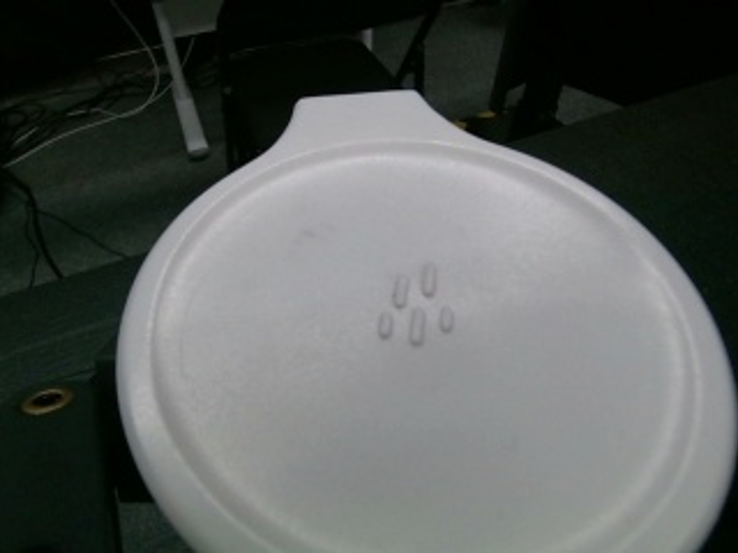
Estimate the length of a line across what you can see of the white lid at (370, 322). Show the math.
Real size: about 8.5 cm
Edge pixels: (123, 322), (711, 322)
Size in pixels = 711 - 123 = 588 px
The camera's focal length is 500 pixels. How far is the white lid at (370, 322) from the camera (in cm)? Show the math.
Depth = focal length * real size / size in pixels = 500 * 8.5 / 588 = 7.2 cm
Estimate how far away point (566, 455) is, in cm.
6.3
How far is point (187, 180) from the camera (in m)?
1.759
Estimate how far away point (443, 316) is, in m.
0.073
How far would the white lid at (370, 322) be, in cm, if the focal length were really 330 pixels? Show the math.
Depth = focal length * real size / size in pixels = 330 * 8.5 / 588 = 4.8 cm
